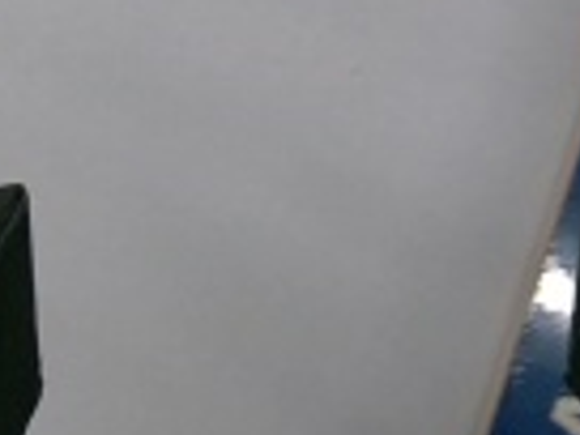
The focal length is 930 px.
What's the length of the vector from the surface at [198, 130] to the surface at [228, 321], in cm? Just about 5.4cm.
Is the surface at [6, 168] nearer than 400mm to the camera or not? yes
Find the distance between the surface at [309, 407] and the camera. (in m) Its depth is about 0.219m.
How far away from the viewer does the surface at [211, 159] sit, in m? That's 0.244m.
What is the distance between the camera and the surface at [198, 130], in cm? 24.8cm or so.
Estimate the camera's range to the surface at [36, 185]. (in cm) Maybe 24.2cm.
